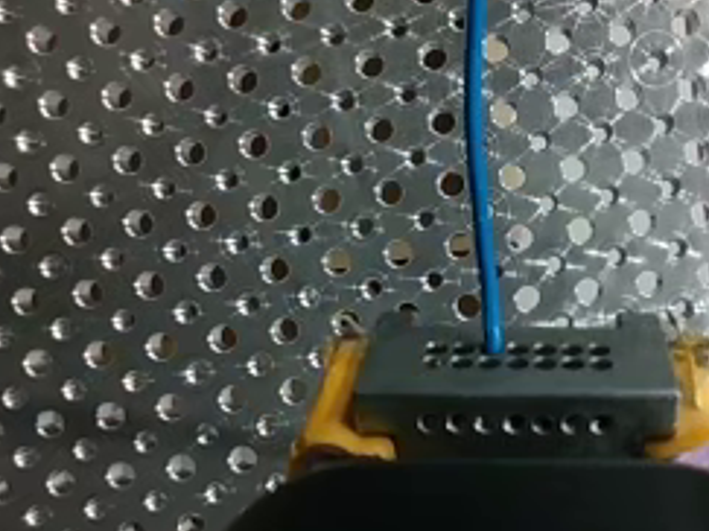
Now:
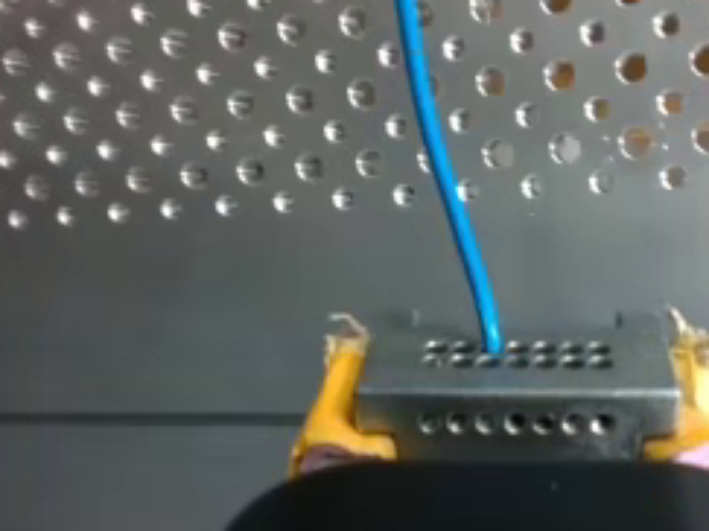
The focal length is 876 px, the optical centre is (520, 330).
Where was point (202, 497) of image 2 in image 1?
out of view
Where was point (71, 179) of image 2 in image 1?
out of view
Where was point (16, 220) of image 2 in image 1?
out of view
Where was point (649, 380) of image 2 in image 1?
moved
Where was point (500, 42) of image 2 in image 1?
out of view
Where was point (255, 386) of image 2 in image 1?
out of view
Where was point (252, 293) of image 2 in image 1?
out of view
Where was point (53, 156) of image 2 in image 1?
out of view
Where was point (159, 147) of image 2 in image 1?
out of view
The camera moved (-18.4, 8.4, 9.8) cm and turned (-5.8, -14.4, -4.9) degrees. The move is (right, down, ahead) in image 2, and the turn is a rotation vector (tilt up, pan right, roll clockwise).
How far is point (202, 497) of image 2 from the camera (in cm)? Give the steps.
In image 1: out of view, so can't triangulate
Depth ≈ 30.3 cm
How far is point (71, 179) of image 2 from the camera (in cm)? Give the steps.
In image 1: out of view, so can't triangulate
Depth ≈ 29.4 cm
